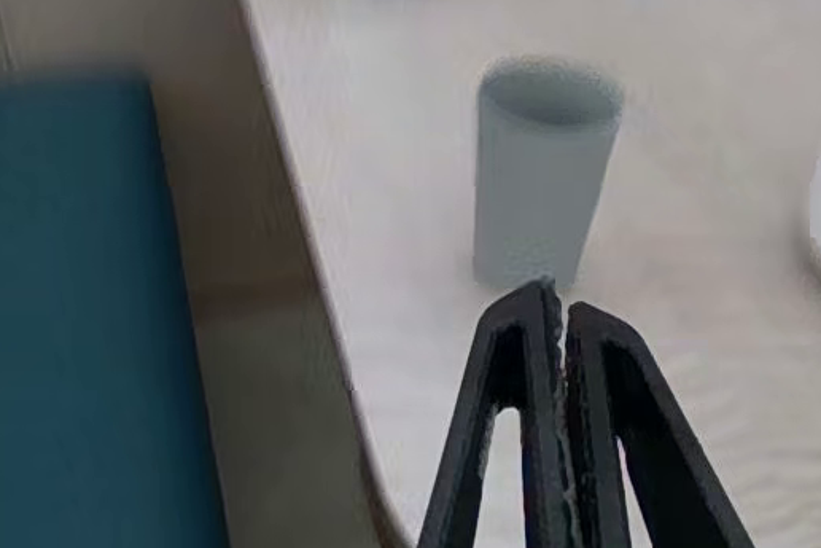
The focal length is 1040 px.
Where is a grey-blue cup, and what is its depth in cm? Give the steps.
Location: (549, 99)
Edge pixels: (476, 170), (605, 176)
Span in pixels = √((605 - 476)² + (176 - 170)²) = 129 px
Actual span ≈ 6.7 cm
Depth = focal length × actual span / span in pixels = 1040 × 6.7 / 129 = 54.0 cm
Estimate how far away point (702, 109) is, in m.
0.762
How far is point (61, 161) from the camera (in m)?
1.146
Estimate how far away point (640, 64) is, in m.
0.805
